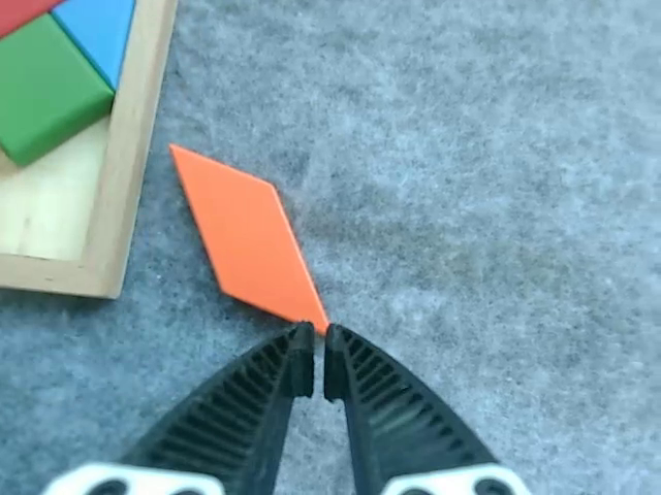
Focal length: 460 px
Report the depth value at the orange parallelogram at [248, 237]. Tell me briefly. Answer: 0.135 m from the camera.
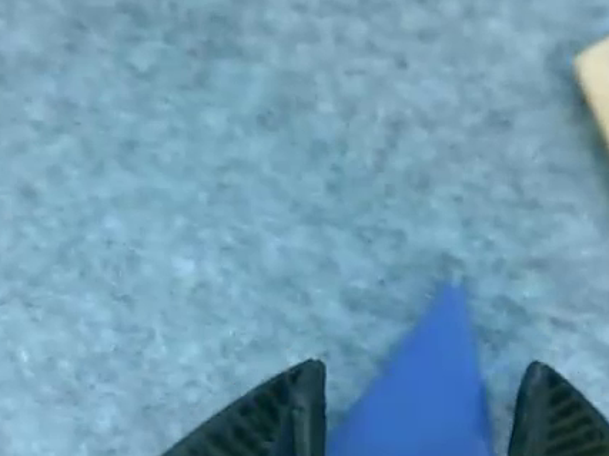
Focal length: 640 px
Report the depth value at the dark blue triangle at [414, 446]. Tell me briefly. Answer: 0.116 m from the camera.
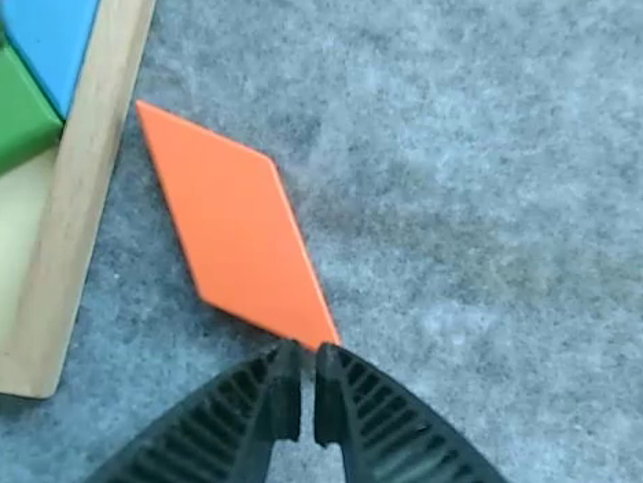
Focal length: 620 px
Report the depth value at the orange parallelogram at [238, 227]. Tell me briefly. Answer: 0.136 m from the camera.
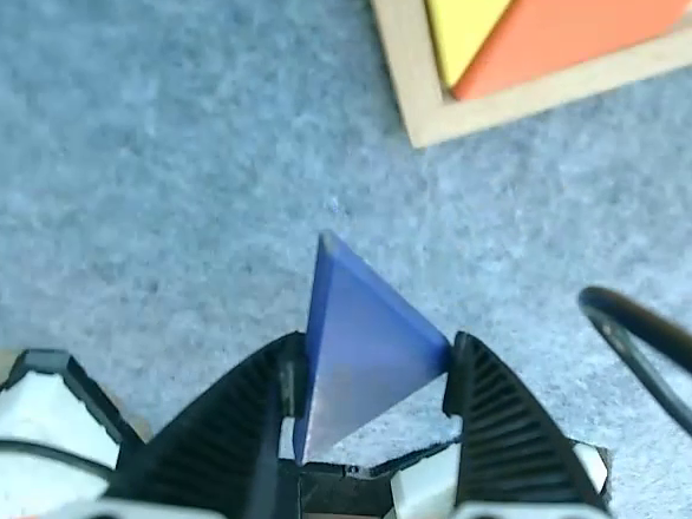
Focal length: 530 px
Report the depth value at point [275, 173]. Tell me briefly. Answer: 0.140 m from the camera.
